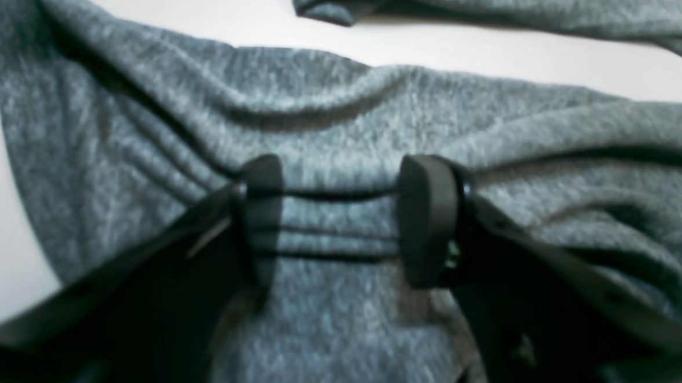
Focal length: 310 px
(1) Need to know if the spot at [441, 255] is further from the camera than the spot at [641, 380]. Return a boolean.
Solution: True
(2) Can you tell if the spot at [32, 99] is closer to the camera than the spot at [441, 267]? Return a boolean.
Solution: False
(3) I'd like the distance from the camera to the spot at [334, 176]. Use meters.
Solution: About 0.115 meters
(4) Work out which of the spot at [495, 342] and the spot at [566, 30] is closer to the camera.
Solution: The spot at [495, 342]
(5) Roughly how far is the spot at [334, 176] from the spot at [566, 30] in the actual scene? Use meters.
Solution: About 0.160 meters
(6) How much is the distance from the spot at [441, 267] to the spot at [641, 380]? Use meters.
Solution: About 0.050 meters
